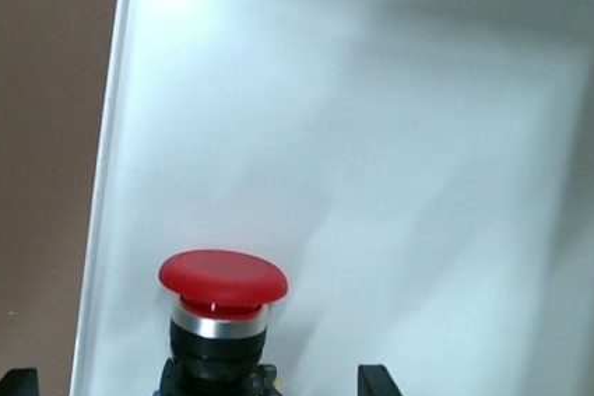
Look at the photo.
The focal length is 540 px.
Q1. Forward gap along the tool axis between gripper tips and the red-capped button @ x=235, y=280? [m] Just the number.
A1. 0.035

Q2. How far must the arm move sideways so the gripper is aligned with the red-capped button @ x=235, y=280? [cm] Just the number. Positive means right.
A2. 1.2

